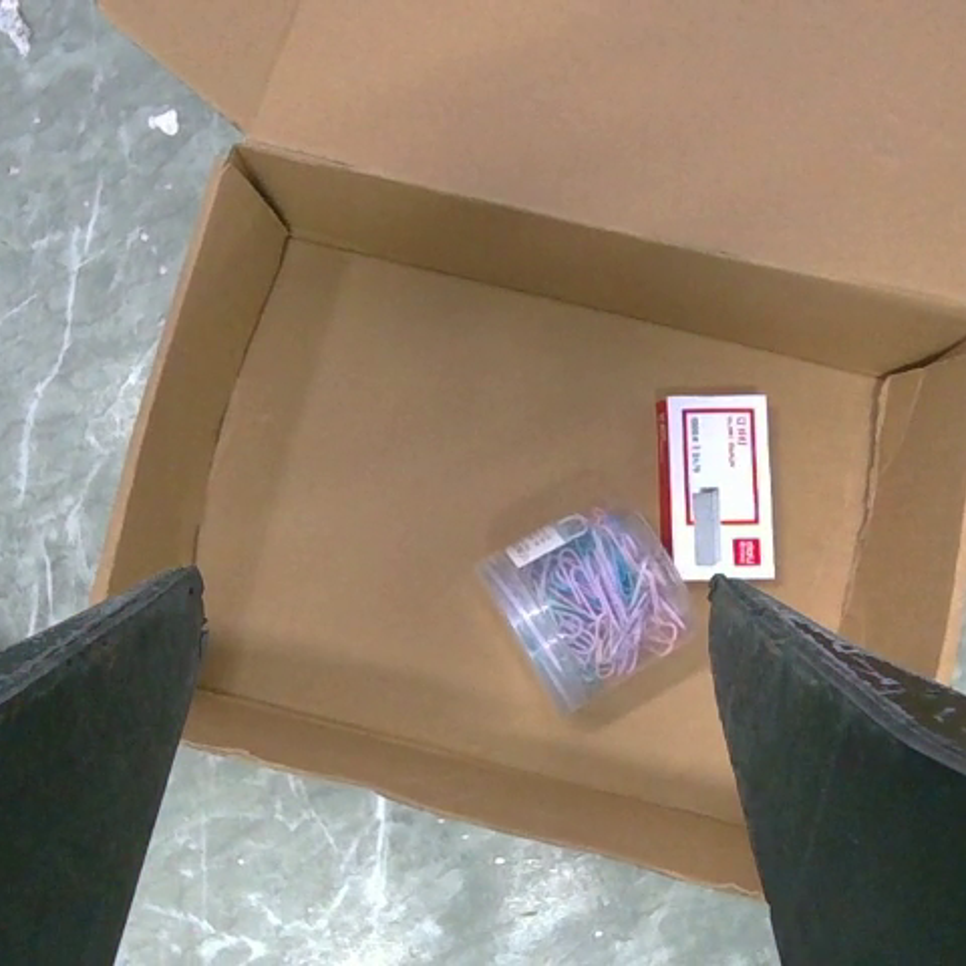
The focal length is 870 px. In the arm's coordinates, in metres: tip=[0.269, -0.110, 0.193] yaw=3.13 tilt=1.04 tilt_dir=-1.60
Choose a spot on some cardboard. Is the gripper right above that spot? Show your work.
Cardboard: at (576, 210)
Going straight down, the gripper lands at: (461, 609)
Offset right in the picture ≈ 0.037 m
Offset up in the picture ≈ 0.129 m
Picture right, in the arm's axes = (cos(yaw), sin(yaw)) = (cos(3.13), sin(3.13)) = (-1.000, 0.012)
Picture up, in the arm's axes = (-sin(yaw), cos(yaw)) = (-0.012, -1.000)
Move = offset right × picture right + offset up × picture up = 0.037 × (-1.000, 0.012) + 0.129 × (-0.012, -1.000) = (-0.039, -0.129) m
Target = tip + move = (0.269, -0.110) + (-0.039, -0.129) = (0.230, -0.239) m
Distance to move = √((-0.039)² + (-0.129)²) = 0.135 m
Lined up (within 0.02 m)? 0.135 ≥ 0.02, so no
